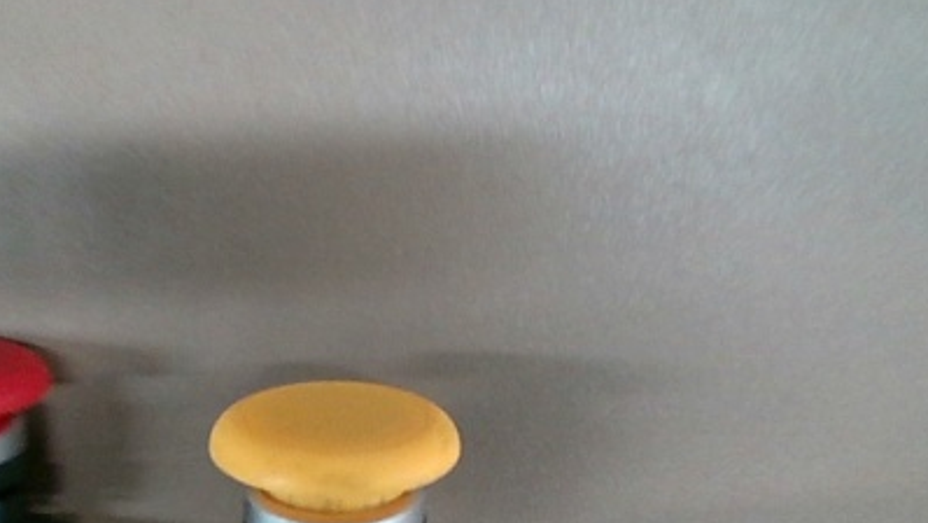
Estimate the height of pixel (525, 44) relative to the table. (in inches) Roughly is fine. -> 0
